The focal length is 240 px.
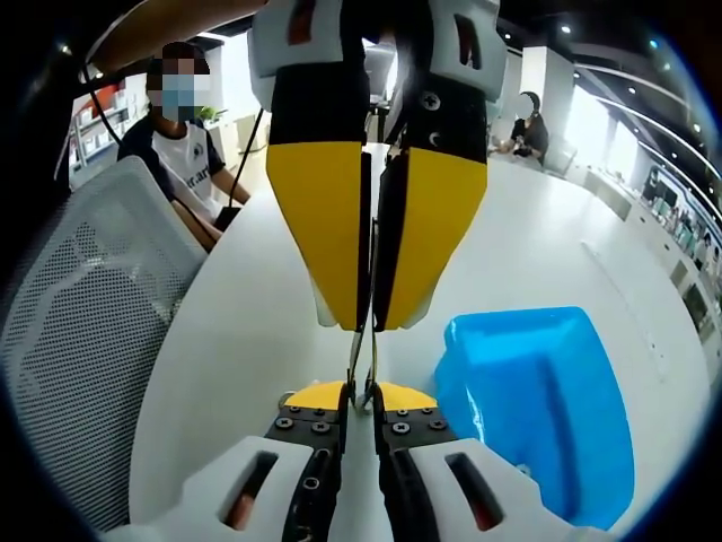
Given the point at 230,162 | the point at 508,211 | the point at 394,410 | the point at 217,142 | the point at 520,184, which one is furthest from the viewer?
the point at 230,162

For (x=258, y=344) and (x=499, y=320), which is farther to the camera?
(x=258, y=344)

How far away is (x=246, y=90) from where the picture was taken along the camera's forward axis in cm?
279.9

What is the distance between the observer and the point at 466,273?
219mm

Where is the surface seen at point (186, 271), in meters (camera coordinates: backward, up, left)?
(-0.208, 0.005, 0.194)

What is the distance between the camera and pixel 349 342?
0.164 m

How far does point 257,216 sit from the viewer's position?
0.291m

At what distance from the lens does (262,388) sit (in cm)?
13.4

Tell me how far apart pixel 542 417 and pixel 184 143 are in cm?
88.4

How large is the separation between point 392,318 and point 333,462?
1.88 inches

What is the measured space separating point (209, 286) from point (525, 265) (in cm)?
34.1

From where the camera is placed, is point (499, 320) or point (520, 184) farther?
point (520, 184)

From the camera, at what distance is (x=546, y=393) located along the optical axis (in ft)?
0.403

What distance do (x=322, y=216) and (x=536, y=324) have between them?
0.144m

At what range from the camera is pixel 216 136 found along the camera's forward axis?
210.9 centimetres

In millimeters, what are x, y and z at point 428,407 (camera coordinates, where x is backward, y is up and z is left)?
(-78, -50, -24)

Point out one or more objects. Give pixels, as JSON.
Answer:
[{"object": "tweezers", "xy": [357, 353]}]

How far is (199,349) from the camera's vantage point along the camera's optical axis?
0.485 feet
